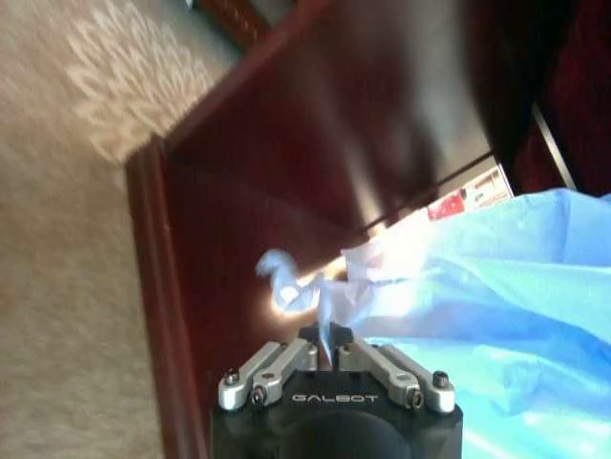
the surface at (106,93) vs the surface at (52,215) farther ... the surface at (106,93)
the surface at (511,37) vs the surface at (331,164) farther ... the surface at (331,164)
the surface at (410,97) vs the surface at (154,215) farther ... the surface at (410,97)
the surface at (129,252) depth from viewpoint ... 46.3 cm
